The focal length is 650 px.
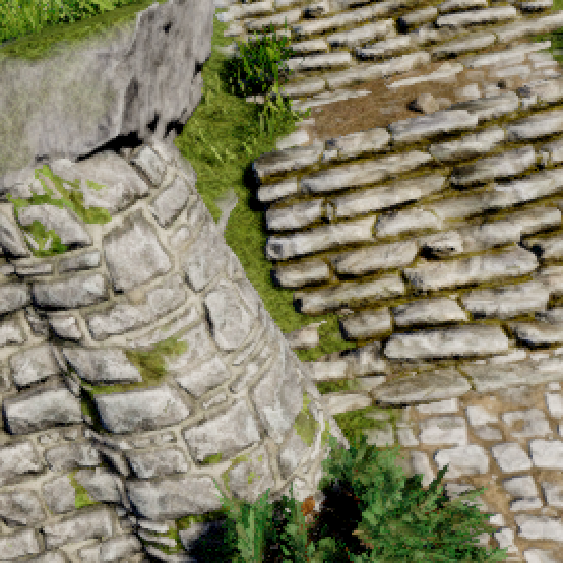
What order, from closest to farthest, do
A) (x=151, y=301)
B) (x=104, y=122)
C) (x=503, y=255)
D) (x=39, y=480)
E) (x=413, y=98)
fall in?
1. (x=104, y=122)
2. (x=151, y=301)
3. (x=39, y=480)
4. (x=503, y=255)
5. (x=413, y=98)

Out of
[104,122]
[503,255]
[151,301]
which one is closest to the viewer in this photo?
[104,122]

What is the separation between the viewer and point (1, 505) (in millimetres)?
5037

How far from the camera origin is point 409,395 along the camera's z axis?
656cm

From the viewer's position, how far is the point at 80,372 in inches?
179

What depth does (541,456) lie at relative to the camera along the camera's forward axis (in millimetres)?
6052

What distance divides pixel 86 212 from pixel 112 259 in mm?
361

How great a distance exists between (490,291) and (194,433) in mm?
3669

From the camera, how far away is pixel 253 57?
9.31 m

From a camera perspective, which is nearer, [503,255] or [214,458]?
[214,458]

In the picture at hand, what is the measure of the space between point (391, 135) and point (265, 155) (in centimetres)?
153

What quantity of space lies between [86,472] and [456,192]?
4917 millimetres

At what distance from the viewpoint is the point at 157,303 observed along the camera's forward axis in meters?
4.45

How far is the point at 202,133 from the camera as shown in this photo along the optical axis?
858 cm

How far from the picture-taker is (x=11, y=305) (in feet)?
14.5

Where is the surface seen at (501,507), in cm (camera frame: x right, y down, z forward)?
(169, 177, 576)

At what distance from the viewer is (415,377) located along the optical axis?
265 inches

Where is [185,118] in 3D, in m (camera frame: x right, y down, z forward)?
(-1.31, -2.19, 8.41)

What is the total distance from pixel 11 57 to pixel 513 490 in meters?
5.22

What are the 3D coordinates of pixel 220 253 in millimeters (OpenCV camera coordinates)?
(-494, -232, 4929)

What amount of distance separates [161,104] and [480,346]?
150 inches

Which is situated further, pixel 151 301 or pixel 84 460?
pixel 84 460

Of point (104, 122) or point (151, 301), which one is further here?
point (151, 301)
